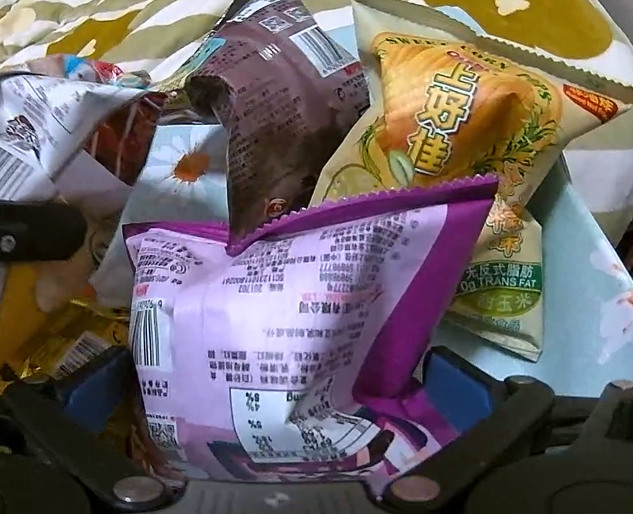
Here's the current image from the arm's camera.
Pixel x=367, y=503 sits 0.056m from the camera.
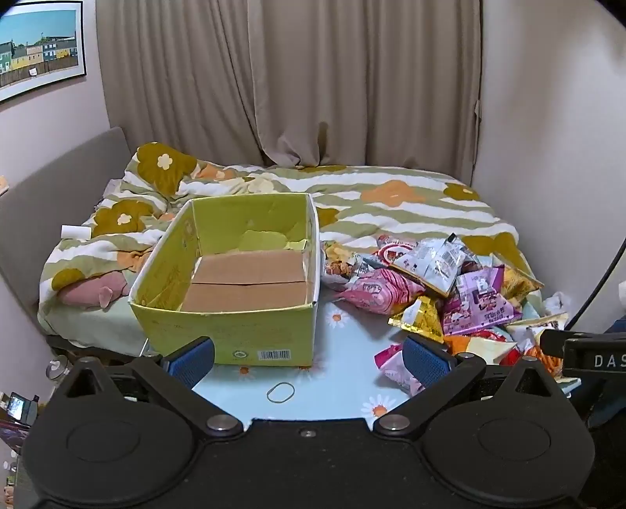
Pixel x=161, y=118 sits 1.366m from the camera.
